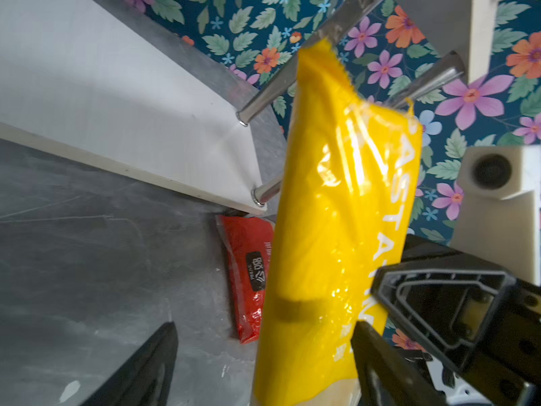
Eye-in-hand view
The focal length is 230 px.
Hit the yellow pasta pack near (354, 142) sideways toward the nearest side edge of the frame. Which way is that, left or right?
right

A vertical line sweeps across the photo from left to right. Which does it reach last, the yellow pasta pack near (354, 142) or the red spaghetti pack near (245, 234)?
the yellow pasta pack

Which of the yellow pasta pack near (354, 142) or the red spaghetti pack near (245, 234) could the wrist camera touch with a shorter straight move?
the yellow pasta pack

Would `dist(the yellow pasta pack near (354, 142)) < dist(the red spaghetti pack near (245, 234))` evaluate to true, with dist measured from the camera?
yes

